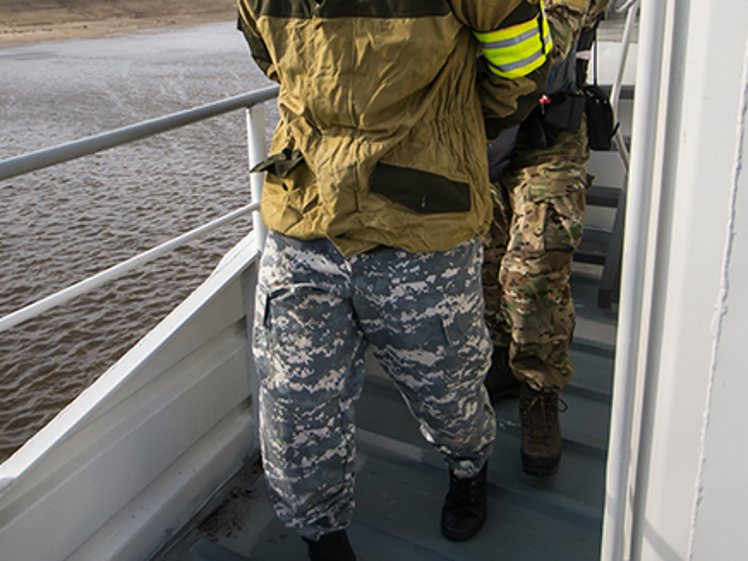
Is the separation between the khaki jacket and the camera under 2m? Answer yes or no. Answer: yes
From where this photo was taken, how far away is the spot at pixel (438, 325)? Answer: 1.50m
Estimate how far from the lens the man in black balaclava @ (369, 144) is. Answer: 1.38m
Checking: how far is the camouflage pants @ (333, 350) from my camera right now? Answer: 1.49m
Under 3m from the camera, the spot at pixel (295, 256)? Answer yes or no. Answer: yes
How far off is the khaki jacket @ (388, 48) from the man in black balaclava @ (369, 144)? Answer: 0.16m
Which is further off, the spot at pixel (433, 256) or the spot at pixel (705, 500)? Answer: the spot at pixel (433, 256)
Based on this photo, what's the distance between the spot at pixel (433, 256) and the camouflage pants @ (333, 350)? Answer: 0.25m
